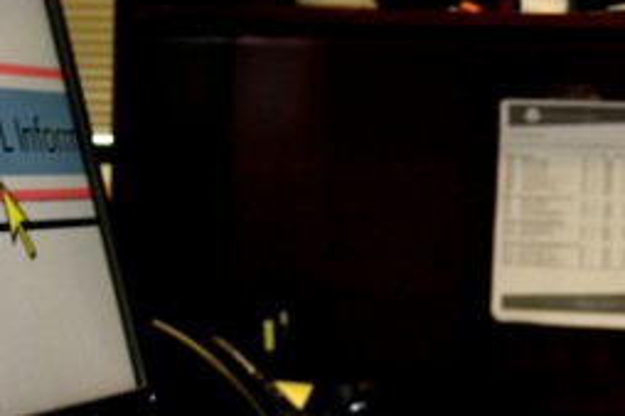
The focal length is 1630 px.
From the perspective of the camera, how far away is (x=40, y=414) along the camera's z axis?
60.5 inches

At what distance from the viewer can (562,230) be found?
2511mm

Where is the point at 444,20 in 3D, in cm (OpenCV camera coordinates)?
(18, -26, 227)

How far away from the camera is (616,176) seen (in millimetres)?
2488

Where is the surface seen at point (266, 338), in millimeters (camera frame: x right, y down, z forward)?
(-69, 200, 2516)

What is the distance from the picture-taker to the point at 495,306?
2.55 meters

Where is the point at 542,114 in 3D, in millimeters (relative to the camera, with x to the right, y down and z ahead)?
(357, -146, 2515)

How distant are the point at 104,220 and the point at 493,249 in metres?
0.98

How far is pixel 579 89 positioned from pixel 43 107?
43.2 inches

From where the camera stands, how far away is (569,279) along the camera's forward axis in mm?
2512

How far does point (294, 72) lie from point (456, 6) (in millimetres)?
361

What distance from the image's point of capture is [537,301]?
8.29 ft

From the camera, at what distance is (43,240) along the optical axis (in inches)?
62.9

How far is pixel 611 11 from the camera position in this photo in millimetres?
2230

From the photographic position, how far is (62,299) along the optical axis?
5.28ft
